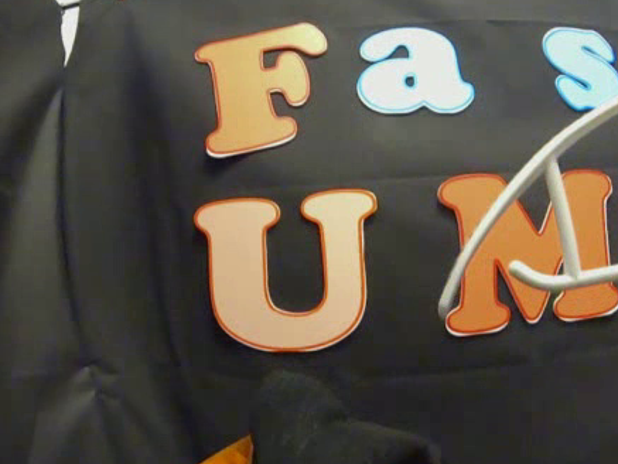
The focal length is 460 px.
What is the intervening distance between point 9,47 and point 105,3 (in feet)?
1.282

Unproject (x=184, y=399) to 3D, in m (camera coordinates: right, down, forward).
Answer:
(-0.241, 0.376, 0.812)

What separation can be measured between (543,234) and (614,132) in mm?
303

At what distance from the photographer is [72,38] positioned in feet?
3.169

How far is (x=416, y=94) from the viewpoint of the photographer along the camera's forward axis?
809 millimetres

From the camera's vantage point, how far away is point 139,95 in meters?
0.920

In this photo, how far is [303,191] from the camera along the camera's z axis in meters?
0.812

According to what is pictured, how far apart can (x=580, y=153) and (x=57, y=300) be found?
1.042 m

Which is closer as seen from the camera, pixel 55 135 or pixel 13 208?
pixel 13 208

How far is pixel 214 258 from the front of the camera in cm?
82.0

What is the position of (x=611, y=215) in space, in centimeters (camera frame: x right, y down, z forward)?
(58.1, -3.2, 72.7)

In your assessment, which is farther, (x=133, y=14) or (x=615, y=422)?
(x=133, y=14)

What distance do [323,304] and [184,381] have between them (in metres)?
0.324

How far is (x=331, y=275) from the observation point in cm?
78.3

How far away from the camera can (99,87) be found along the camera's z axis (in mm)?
919

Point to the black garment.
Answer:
(325, 453)

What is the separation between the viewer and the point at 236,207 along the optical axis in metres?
0.828
